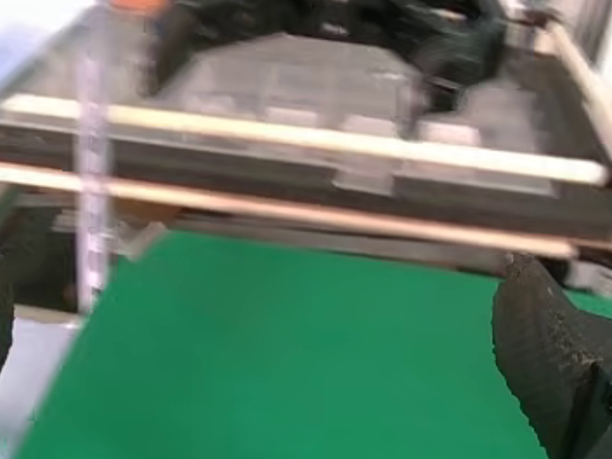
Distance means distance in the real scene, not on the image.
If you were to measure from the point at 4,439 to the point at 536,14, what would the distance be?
1232mm

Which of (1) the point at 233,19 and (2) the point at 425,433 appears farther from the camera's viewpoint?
(2) the point at 425,433

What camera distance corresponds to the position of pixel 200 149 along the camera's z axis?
1.067 m

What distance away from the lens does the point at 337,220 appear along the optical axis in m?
1.025

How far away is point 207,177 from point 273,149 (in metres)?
0.103

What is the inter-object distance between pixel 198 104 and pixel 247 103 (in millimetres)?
74

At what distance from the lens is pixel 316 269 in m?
0.806

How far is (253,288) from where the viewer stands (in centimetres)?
76.4

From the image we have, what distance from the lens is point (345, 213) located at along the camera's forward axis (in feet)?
3.352

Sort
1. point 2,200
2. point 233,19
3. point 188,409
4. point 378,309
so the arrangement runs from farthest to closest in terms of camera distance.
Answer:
point 2,200
point 378,309
point 188,409
point 233,19

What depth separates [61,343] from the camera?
820 millimetres

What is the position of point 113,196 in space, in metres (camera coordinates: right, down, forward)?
(-0.286, -0.049, 1.093)

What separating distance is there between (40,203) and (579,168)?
1.216 meters

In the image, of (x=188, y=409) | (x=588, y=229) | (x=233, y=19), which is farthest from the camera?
(x=588, y=229)

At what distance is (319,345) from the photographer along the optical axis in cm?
70.4

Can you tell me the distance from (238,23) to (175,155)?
74.0cm

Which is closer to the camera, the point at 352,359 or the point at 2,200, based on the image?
the point at 352,359

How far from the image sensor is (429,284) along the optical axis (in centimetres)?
80.8

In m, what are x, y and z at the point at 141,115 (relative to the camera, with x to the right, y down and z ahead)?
(-0.224, -0.155, 1.003)

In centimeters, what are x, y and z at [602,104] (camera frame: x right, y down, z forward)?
(43.6, -18.6, 118.1)

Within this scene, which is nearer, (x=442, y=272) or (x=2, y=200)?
(x=442, y=272)

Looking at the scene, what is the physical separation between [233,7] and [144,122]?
71.0cm

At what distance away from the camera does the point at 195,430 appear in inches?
23.51
